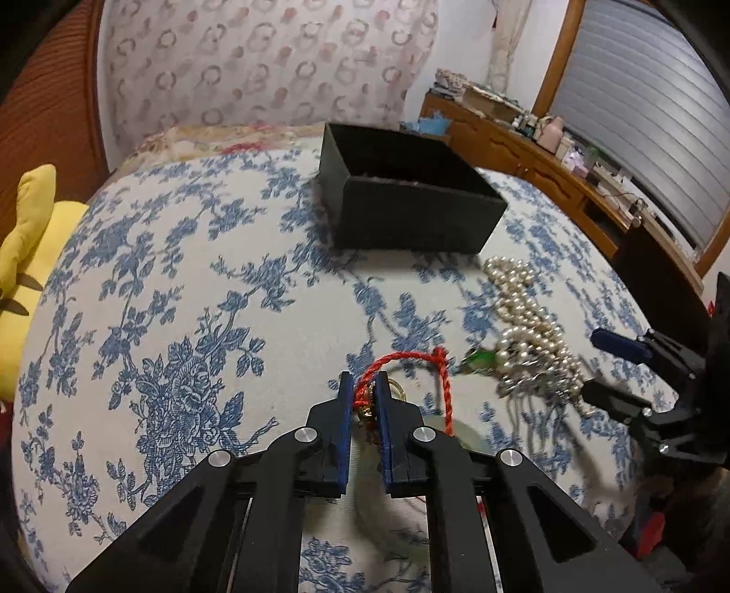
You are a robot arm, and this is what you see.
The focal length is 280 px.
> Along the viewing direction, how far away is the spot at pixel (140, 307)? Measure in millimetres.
133
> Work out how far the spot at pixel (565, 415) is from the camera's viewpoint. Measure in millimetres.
145
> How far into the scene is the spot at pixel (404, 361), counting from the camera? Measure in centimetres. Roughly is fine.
15
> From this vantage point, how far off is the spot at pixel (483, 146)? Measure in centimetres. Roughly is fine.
141
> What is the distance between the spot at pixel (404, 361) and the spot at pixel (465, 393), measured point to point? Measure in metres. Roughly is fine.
0.04
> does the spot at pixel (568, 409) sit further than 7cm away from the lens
yes
